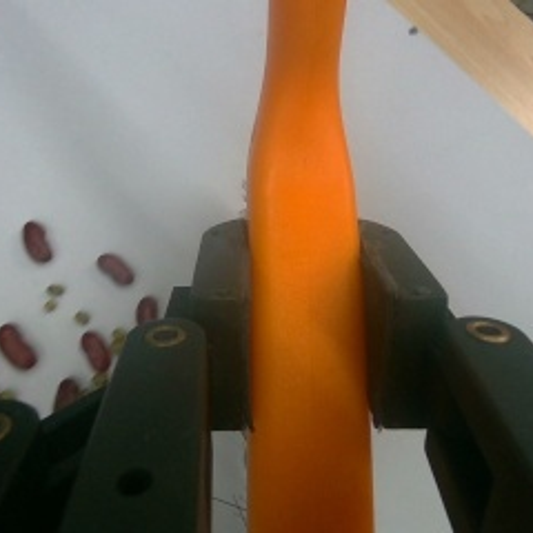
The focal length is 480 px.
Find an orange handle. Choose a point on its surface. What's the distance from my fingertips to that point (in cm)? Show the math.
Where the fingertips would meet: at (299, 303), depth ≈ 11.2 cm
Orange handle: at (309, 443), depth ≈ 8.1 cm
Ahead = object depth - fingertip depth = 8.1 - 11.2 = -3.1 cm
Right of the fingertips ≈ -0.1 cm
Down from the fingertips ≈ 2.1 cm
Total distance = √(ahead² + right² + down²) = √((-3.1)² + (-0.1)² + 2.1²) = 3.7 cm
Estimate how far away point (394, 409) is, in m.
0.082
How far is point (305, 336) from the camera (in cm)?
8.3
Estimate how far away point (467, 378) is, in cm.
6.6
